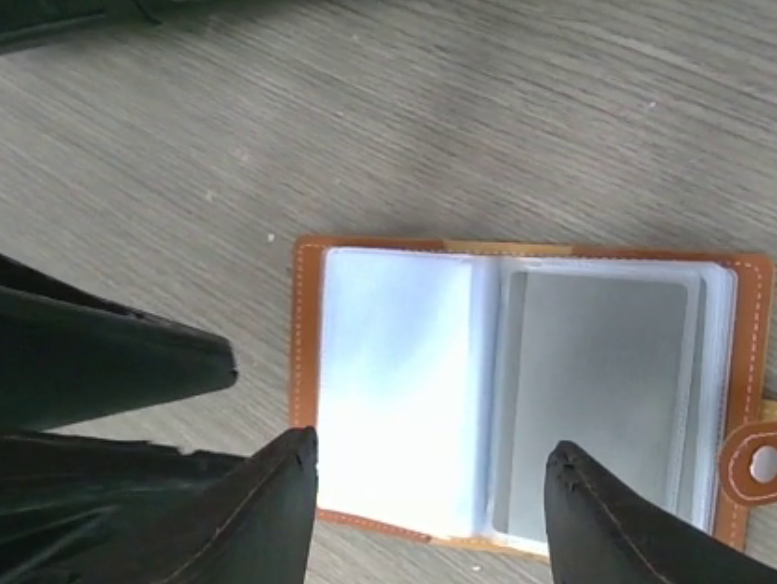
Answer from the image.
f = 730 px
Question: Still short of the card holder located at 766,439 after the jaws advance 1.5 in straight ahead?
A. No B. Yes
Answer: A

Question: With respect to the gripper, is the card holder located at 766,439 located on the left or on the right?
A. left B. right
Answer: B

